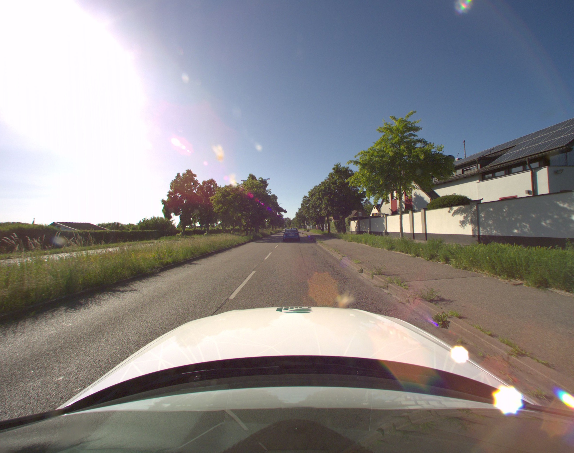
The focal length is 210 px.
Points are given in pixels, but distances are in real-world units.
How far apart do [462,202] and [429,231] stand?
8.04ft

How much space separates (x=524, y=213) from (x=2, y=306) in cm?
1506

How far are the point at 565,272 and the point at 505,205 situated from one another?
259 inches

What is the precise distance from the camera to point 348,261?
9.21 m

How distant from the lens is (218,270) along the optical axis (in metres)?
8.46

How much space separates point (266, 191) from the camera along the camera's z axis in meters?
34.5

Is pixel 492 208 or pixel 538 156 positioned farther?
pixel 538 156

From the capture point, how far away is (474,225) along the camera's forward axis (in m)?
10.4

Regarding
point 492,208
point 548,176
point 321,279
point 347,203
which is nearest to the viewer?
point 321,279

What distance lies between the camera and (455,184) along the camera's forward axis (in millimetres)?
18371

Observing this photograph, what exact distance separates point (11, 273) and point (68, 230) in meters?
36.1

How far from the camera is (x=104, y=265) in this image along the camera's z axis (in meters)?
6.54

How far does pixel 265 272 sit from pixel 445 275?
533 cm

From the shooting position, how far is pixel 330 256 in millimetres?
11776

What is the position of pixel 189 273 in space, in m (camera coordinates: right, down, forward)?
(-3.68, 1.74, 7.79)

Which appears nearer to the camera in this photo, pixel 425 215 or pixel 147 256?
pixel 147 256

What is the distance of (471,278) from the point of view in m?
5.28

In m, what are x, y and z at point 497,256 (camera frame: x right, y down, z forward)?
(5.01, 0.76, 5.22)

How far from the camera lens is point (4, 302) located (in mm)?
4171

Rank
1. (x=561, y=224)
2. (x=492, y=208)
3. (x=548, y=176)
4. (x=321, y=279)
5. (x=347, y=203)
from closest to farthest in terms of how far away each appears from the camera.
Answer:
(x=321, y=279), (x=561, y=224), (x=492, y=208), (x=548, y=176), (x=347, y=203)

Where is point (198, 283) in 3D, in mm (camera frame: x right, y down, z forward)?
(-2709, 1671, 6266)

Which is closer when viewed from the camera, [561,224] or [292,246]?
[561,224]

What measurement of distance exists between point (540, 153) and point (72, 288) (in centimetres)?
2199
